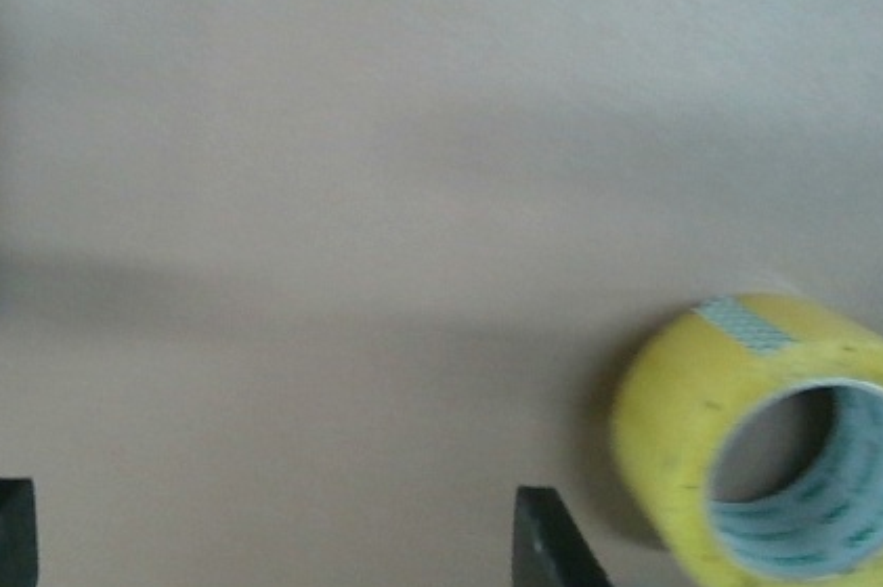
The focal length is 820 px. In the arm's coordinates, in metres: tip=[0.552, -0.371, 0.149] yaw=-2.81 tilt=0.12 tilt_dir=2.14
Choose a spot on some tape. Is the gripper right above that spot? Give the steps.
Tape: pixel (850, 529)
Where the gripper would land: (289, 302)
Gap right in the image ≈ 0.214 m
Gap up in the image ≈ -0.086 m
Image right, in the arm's axes = (cos(yaw), sin(yaw)) = (cos(-2.81), sin(-2.81)) = (-0.946, -0.326)
Image up, in the arm's axes = (-sin(yaw), cos(yaw)) = (0.326, -0.946)
Move = gap right × image right + gap up × image up = 0.214 × (-0.946, -0.326) + (-0.086) × (0.326, -0.946) = (-0.230, 0.012) m
Target = tip + move = (0.552, -0.371) + (-0.230, 0.012) = (0.322, -0.359) m
Distance to move = √((-0.230)² + 0.012²) = 0.230 m
Lined up (within 0.02 m)? 0.230 ≥ 0.02, so no
